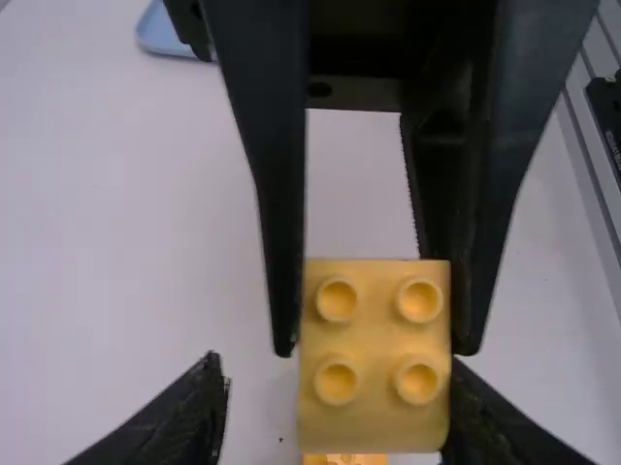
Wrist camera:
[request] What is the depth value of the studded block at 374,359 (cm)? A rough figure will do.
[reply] 8
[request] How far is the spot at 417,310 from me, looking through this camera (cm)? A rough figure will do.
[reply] 8
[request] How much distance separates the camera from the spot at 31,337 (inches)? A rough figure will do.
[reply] 11
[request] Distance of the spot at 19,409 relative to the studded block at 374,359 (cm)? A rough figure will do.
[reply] 28
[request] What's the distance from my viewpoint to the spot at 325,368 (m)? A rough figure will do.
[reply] 0.07
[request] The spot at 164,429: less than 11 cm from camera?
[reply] Yes
